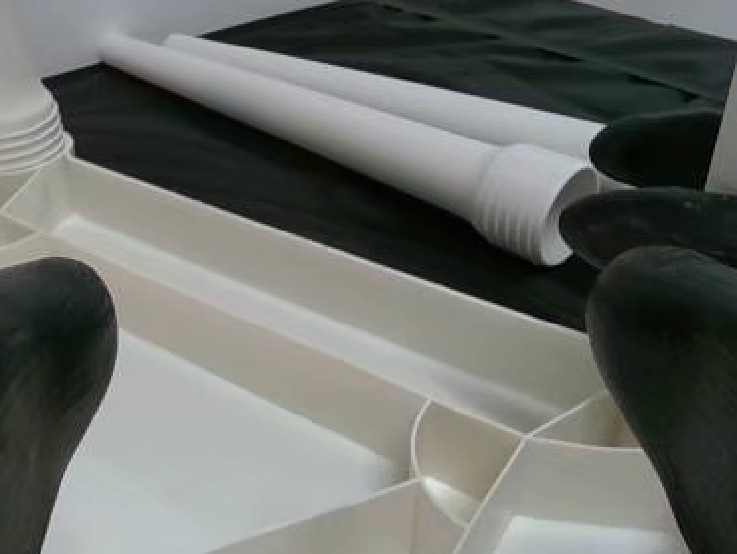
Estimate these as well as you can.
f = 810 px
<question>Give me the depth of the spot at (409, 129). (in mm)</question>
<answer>~390 millimetres</answer>
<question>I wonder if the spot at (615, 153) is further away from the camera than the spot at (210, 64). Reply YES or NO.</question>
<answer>NO</answer>
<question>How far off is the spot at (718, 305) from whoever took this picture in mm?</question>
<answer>~82 millimetres</answer>
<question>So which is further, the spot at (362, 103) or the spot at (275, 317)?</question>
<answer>the spot at (362, 103)</answer>
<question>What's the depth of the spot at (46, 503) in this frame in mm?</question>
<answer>~81 millimetres</answer>
